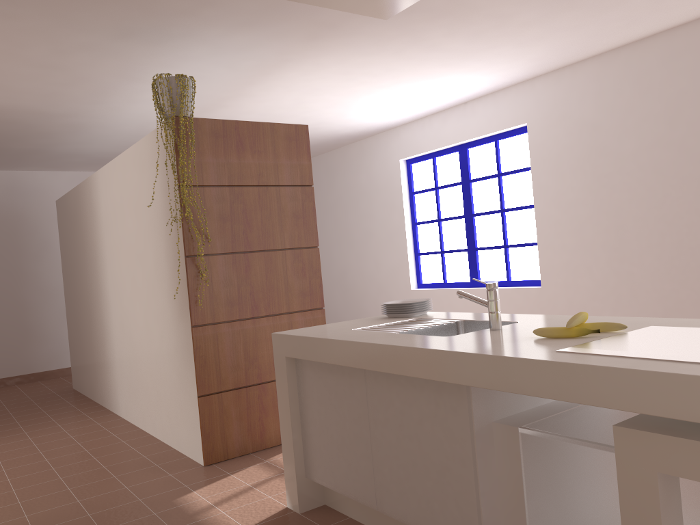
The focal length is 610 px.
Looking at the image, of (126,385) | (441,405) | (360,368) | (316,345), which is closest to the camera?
(441,405)

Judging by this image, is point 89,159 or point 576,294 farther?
point 89,159

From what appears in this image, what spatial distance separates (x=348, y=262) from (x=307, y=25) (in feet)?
14.0

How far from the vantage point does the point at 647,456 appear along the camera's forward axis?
4.58ft

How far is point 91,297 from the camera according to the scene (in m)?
5.43

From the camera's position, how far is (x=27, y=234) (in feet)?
23.6

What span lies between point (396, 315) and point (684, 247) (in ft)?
8.31

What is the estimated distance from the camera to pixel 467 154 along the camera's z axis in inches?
235

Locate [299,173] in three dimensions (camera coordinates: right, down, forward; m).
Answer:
(-0.32, -0.57, 3.90)

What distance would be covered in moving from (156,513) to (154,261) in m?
1.62

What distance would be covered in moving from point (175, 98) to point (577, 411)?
2655mm

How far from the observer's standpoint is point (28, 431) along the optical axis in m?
4.70

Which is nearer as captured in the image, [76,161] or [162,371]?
[162,371]

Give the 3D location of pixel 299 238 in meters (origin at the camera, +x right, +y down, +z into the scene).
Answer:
(-0.33, -0.15, 3.87)

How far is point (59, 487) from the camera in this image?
10.9ft

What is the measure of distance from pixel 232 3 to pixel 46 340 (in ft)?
18.2

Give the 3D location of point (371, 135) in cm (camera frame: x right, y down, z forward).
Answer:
(25, -146, 698)

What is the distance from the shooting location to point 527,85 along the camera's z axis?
5222 millimetres

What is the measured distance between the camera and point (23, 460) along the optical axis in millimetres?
3904

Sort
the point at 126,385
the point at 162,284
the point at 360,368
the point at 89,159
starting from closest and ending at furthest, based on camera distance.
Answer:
the point at 360,368 → the point at 162,284 → the point at 126,385 → the point at 89,159

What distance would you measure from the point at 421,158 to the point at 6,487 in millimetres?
4754

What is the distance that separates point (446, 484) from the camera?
1.95m

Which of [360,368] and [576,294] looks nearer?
[360,368]
